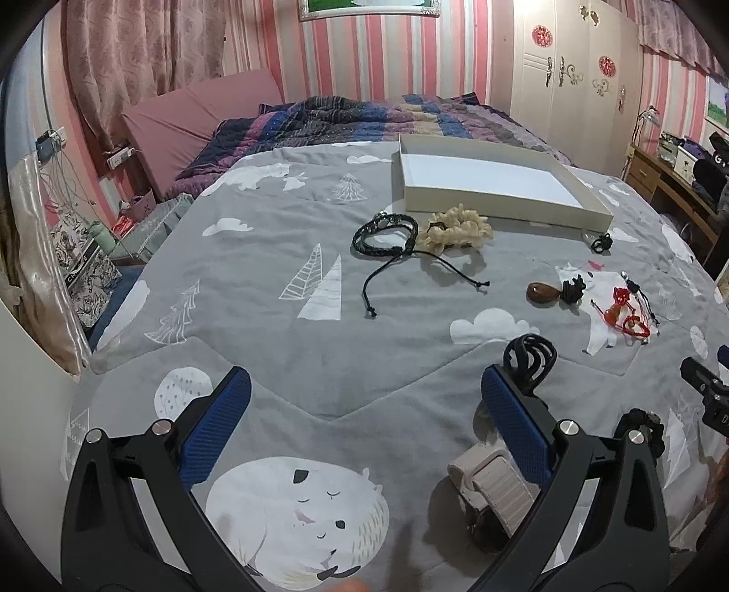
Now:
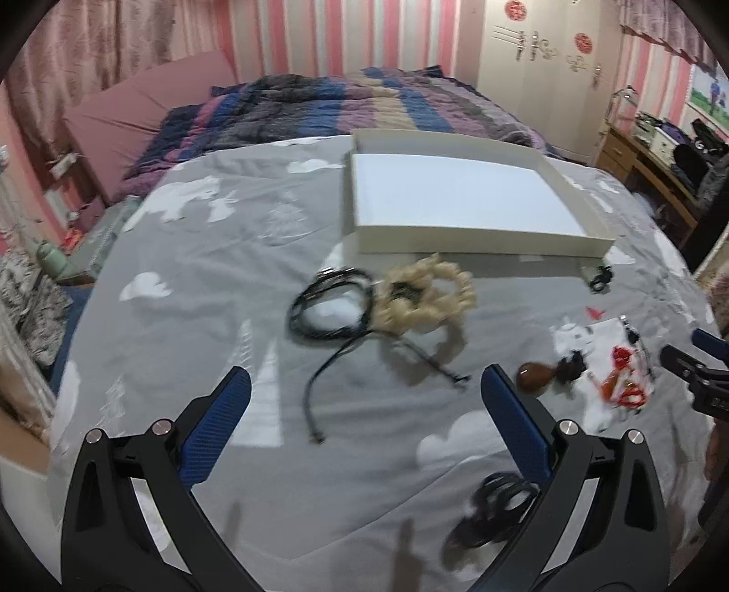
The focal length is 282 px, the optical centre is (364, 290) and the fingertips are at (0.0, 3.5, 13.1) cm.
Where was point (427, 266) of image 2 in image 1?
[456, 212]
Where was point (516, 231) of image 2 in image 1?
[525, 198]
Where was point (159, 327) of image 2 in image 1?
[241, 249]
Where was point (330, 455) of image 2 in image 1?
[380, 326]
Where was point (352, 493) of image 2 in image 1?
[397, 354]
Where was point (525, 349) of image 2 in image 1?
[534, 275]
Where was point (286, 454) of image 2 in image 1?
[343, 325]
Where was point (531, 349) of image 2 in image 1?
[540, 276]
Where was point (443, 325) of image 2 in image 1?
[469, 254]
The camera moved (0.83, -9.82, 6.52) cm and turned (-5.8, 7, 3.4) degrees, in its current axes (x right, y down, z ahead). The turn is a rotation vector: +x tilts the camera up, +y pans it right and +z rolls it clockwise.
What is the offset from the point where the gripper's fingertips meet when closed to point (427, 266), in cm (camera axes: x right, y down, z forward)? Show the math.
Same point in image 1: (456, 212)
Lens distortion: too large to triangulate
Depth ≈ 21.4 cm
Right of the camera = (x − centre x) × depth ÷ focal length = (427 − 364) × 21.4 ÷ 282 = 4.8 cm
Down from the camera = (y − centre y) × depth ÷ focal length = (266 − 290) × 21.4 ÷ 282 = -1.8 cm
From the fingertips = (right, down, depth) − fingertips = (4.8, -1.8, 21.4) − (0.0, 3.5, 13.1) = (4.8, -5.3, 8.3) cm
Would closing now pinch that exact spot? no
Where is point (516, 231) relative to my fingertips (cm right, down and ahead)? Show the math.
Same point in image 1: (525, 198)
Lens distortion: too large to triangulate
Depth ≈ 23.5 cm
Right of the camera ≈ 14.4 cm
Down from the camera ≈ -5.6 cm
From the fingertips = (right, down, depth) − fingertips = (14.4, -5.6, 23.5) − (0.0, 3.5, 13.1) = (14.4, -9.1, 10.4) cm
Would closing now pinch that exact spot? no
